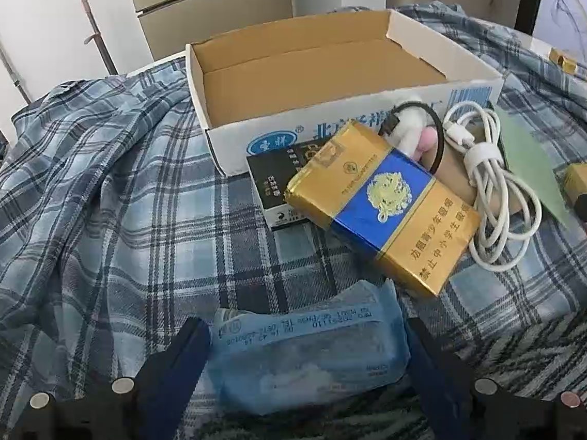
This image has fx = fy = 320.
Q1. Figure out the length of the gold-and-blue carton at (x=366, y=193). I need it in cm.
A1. It comes to about 8 centimetres.

